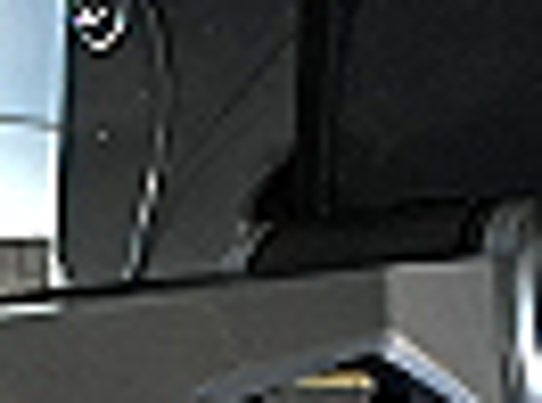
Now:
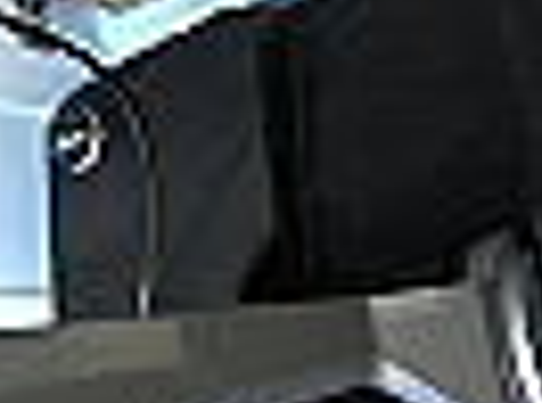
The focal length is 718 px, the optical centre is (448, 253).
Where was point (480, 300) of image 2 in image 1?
[493, 275]
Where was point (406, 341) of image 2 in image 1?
[420, 316]
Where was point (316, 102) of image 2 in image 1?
[352, 18]
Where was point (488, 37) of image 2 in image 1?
out of view
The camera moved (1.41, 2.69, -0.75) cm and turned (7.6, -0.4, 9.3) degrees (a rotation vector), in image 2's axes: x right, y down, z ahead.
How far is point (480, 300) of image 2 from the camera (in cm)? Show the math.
In image 1: (493, 275)
Lens distortion: small
Without the rotation = (493, 275) rotated by (-7.6, 0.4, -9.3) degrees = (509, 363)
Disparity in y = 363 - 300 = 63 px
Pixels from centre = 363 - 253 = 110 px
Depth = (focal length × move down - pixels from centre × move ahead) / disparity = (718 × 2.69 - 110 × (-0.75)) / 63 = (1931.42 - (-82.5)) / 63 = 2013.92 / 63 = 32.0 cm
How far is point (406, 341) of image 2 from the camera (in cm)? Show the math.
In image 1: (420, 316)
Lens distortion: small
Without the rotation = (420, 316) rotated by (-7.6, 0.4, -9.3) degrees = (443, 417)
Disparity in y = 417 - 341 = 76 px
Pixels from centre = 417 - 253 = 164 px
Depth = (focal length × move down - pixels from centre × move ahead) / disparity = (718 × 2.69 - 164 × (-0.75)) / 76 = (1931.42 - (-123)) / 76 = 2054.42 / 76 = 27.0 cm
